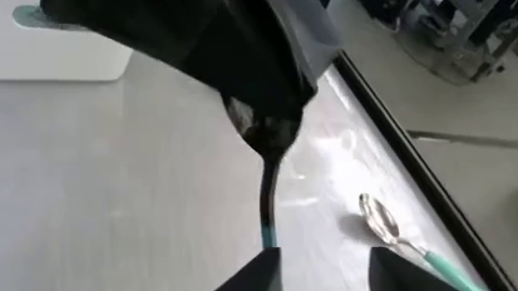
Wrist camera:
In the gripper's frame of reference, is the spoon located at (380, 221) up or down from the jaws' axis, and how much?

10.3 cm down

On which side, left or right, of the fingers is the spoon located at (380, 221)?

right

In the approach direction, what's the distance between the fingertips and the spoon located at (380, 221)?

26.8 cm

